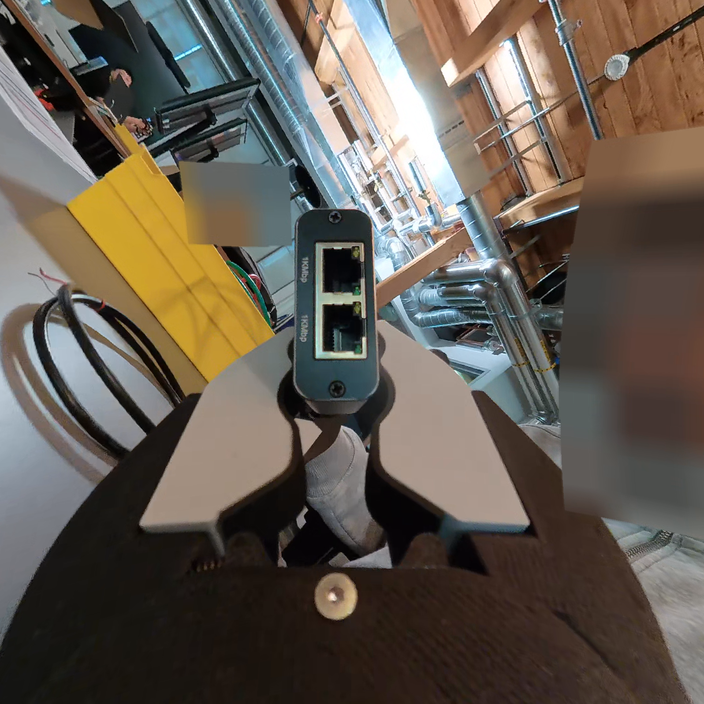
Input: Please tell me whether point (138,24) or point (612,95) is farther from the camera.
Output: Point (138,24) is the more distant one.
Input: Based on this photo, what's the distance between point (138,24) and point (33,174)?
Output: Approximately 22.4 ft.
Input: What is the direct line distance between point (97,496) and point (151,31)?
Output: Close to 23.4 ft.
